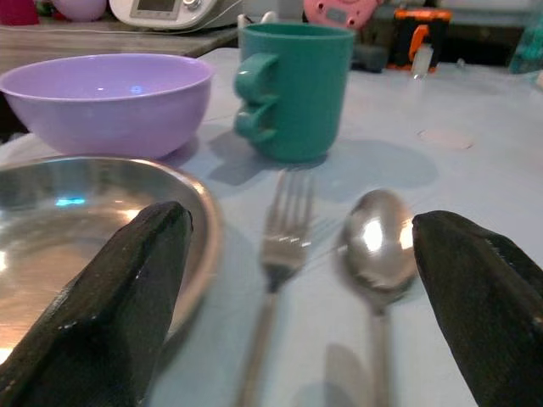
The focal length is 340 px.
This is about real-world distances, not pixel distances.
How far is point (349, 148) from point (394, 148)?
0.040 m

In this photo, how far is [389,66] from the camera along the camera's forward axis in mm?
545

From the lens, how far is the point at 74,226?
18.4 cm

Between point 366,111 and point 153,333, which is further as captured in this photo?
point 366,111

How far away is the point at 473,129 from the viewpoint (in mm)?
345

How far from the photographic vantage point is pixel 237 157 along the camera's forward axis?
267 mm

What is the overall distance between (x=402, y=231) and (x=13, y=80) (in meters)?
0.261

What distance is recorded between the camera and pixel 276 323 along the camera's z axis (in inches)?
5.65

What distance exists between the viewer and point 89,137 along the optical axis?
195 mm

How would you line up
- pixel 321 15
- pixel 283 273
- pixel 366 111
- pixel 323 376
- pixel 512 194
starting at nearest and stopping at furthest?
pixel 323 376, pixel 283 273, pixel 512 194, pixel 366 111, pixel 321 15

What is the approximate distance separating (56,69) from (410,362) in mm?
302

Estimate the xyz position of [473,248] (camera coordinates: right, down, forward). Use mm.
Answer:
(43, 10, 73)

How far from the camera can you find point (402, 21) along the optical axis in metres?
0.519

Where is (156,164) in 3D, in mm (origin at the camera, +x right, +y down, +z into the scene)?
(-64, -20, 188)

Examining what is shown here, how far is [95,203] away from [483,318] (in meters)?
0.188

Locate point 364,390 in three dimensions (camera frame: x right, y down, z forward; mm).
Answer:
(33, 69, 123)

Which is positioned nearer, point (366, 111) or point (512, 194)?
point (512, 194)

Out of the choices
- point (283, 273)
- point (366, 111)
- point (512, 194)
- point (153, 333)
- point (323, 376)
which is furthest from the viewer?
point (366, 111)

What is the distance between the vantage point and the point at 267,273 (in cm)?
16.6

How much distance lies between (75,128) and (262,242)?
0.123 meters

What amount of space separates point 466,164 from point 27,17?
3.316 ft

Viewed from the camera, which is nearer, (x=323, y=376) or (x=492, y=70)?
(x=323, y=376)

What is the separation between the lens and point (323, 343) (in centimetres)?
13.7
